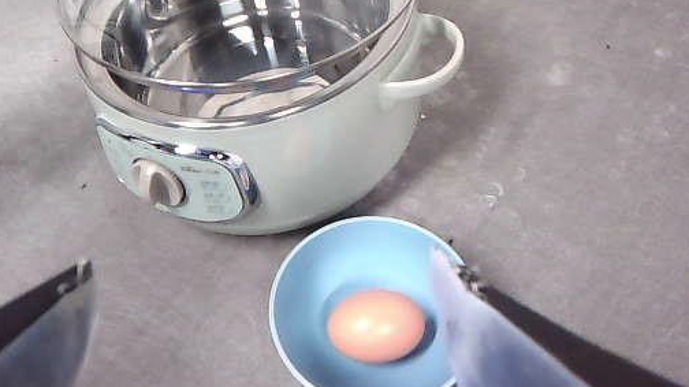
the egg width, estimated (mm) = 60
